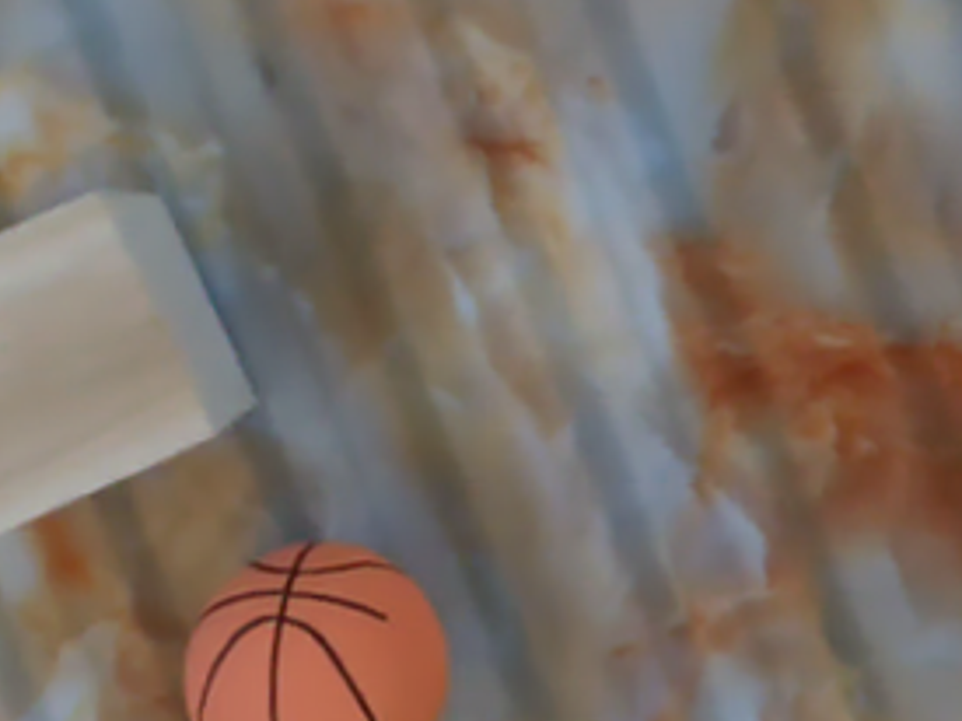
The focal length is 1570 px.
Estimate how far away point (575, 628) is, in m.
0.41
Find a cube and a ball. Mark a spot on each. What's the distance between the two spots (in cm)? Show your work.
Cube: pixel (47, 351), depth ~ 33.8 cm
Ball: pixel (320, 642), depth ~ 34.6 cm
Gap in the image plane ~ 8.6 cm
Depth gap = 34.6 - 33.8 = 0.8 cm
Distance = sqrt(gap in the image plane**2 + depth gap**2) = sqrt(8.6**2 + 0.8**2) = 8.6 cm
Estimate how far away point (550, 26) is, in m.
0.39
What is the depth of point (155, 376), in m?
0.34
